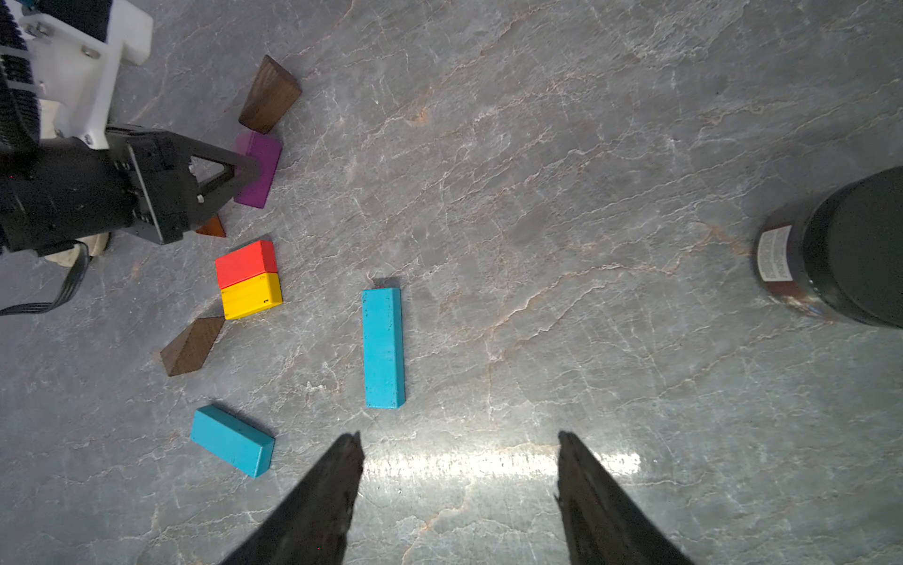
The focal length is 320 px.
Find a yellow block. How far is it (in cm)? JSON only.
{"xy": [252, 295], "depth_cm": 29.8}
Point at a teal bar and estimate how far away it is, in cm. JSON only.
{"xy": [381, 301], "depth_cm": 26.0}
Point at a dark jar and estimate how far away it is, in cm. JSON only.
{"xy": [826, 279], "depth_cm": 15.1}
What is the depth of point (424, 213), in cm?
26.9
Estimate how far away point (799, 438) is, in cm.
19.4
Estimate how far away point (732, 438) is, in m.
0.20
